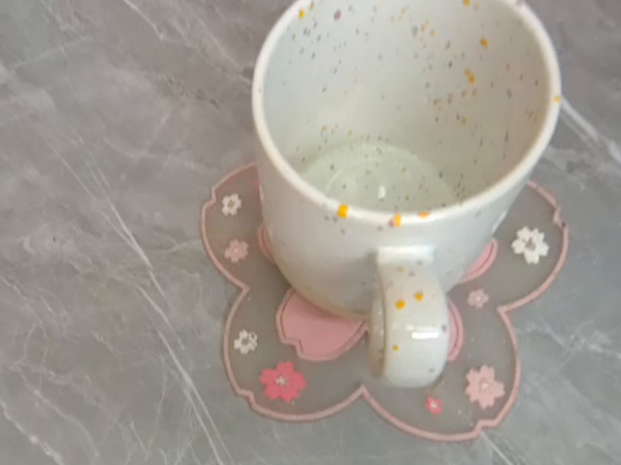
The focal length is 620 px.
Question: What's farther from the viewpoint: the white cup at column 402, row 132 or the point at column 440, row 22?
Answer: The white cup at column 402, row 132, I'd say.

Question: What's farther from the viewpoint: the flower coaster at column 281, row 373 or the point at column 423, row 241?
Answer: The flower coaster at column 281, row 373, I'd say.

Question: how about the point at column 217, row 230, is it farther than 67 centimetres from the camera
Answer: no

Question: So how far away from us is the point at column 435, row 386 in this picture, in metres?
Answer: I'd say 0.264 metres.

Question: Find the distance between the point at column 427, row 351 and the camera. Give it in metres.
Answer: 0.183 metres.

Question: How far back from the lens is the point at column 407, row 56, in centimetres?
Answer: The point at column 407, row 56 sits about 25.6 centimetres away.

